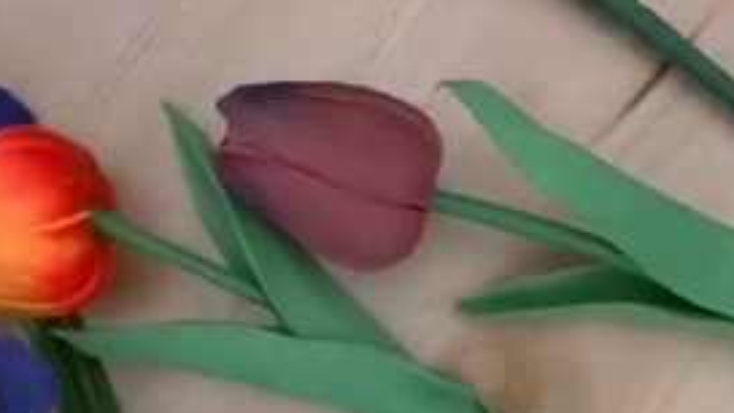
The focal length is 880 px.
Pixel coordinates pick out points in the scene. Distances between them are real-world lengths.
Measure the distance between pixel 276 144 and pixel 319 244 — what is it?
0.070 feet

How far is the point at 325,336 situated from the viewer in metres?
0.184

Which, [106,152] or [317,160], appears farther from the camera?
[106,152]

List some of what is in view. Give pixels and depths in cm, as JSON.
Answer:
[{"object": "dark purple tulip", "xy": [338, 166], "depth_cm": 16.2}]

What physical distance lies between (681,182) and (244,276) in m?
0.098

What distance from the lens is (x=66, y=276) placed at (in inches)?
6.48

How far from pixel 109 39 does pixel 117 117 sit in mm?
17

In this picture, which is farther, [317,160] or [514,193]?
[514,193]

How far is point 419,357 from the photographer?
0.613 feet

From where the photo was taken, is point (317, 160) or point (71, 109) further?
point (71, 109)

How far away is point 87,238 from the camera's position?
0.549 ft

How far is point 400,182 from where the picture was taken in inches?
6.42

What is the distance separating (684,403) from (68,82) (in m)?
0.152

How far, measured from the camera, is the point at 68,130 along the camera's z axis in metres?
0.198

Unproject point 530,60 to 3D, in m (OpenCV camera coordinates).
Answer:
(0.036, -0.032, 0.197)

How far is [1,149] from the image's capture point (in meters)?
0.167

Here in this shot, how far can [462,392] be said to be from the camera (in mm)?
179

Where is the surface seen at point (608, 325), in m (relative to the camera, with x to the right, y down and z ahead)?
(0.053, 0.026, 0.187)
